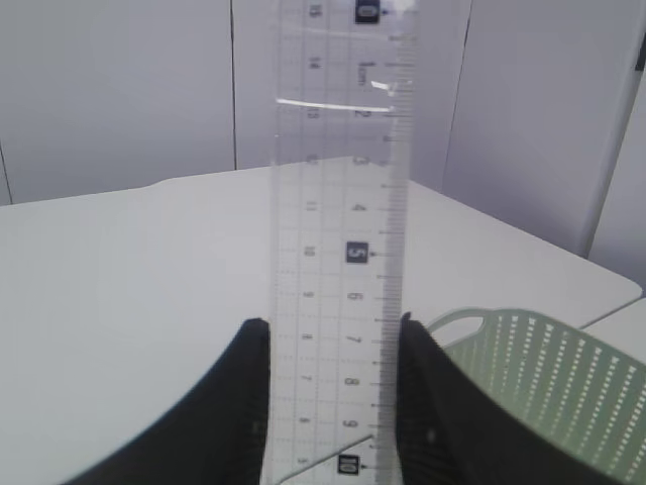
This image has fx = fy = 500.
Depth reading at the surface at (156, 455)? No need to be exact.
about 7 centimetres
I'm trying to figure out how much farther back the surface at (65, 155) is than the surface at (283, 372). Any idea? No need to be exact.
about 73 centimetres
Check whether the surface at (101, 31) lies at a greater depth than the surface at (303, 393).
yep
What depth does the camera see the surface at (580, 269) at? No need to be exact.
about 63 centimetres
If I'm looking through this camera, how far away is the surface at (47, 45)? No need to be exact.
about 78 centimetres
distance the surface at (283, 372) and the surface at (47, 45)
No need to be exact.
about 84 centimetres
